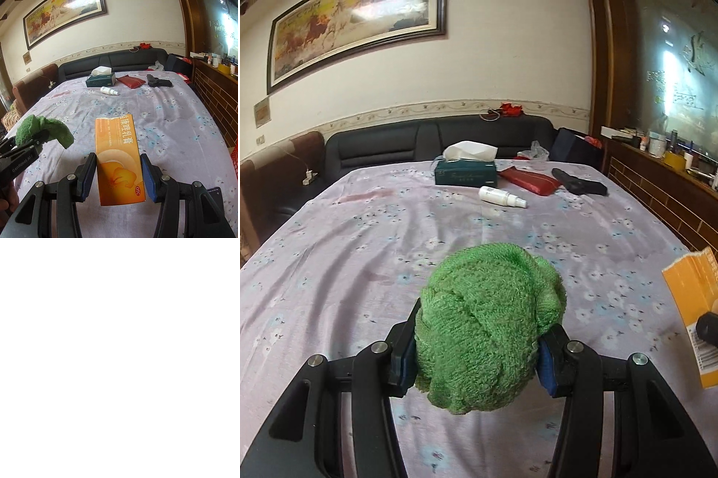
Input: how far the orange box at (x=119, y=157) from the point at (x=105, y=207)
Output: 11.8cm
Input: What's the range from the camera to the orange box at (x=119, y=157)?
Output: 10.9cm
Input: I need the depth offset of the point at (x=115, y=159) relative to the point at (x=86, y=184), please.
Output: 3.9cm
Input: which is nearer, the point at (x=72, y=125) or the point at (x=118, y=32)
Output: the point at (x=72, y=125)
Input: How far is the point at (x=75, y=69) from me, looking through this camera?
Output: 160.1cm
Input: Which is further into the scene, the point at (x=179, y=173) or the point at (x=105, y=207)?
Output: the point at (x=179, y=173)
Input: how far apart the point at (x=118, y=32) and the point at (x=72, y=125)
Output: 170.8cm
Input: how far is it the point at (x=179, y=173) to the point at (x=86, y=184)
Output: 18.4cm
